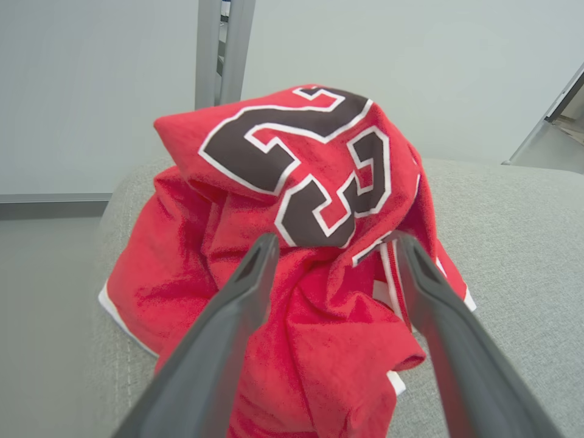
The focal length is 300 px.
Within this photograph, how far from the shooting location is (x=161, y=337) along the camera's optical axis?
0.149 metres

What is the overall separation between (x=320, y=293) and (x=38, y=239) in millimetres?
674

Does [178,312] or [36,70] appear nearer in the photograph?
[178,312]

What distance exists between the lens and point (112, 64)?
0.503 meters

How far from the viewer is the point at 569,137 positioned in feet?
10.535

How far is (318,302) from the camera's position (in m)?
0.132

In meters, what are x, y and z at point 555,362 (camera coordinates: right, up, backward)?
(0.212, -0.115, -0.212)

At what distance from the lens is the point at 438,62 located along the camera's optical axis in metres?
0.632

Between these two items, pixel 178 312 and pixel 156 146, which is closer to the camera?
pixel 178 312

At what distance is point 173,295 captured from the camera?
156 millimetres

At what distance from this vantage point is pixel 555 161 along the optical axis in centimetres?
242.6

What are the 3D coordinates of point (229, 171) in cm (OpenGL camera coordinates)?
(-2.6, 1.9, -13.3)

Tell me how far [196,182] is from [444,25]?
65.8 cm

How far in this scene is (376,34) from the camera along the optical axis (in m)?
0.564

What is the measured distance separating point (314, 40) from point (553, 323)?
1.768 feet

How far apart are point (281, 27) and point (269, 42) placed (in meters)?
0.030

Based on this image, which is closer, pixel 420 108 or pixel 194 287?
pixel 194 287

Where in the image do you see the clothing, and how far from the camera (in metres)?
(303, 183), 0.133 metres
